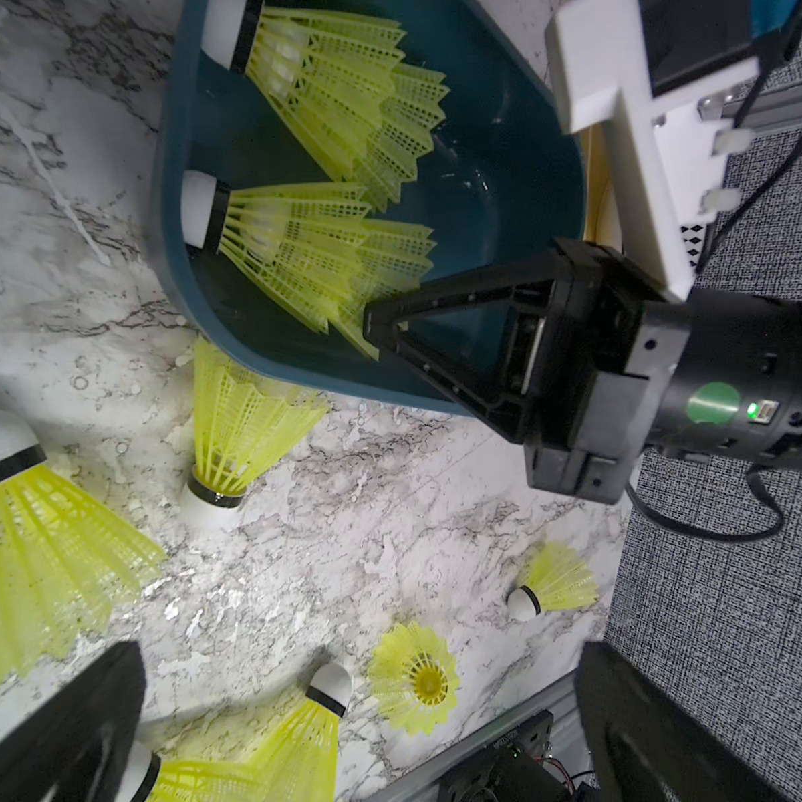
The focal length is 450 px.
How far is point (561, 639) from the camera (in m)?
0.527
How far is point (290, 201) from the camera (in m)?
0.177
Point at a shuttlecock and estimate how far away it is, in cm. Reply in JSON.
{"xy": [412, 675], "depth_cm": 33.0}
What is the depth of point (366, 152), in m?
0.189
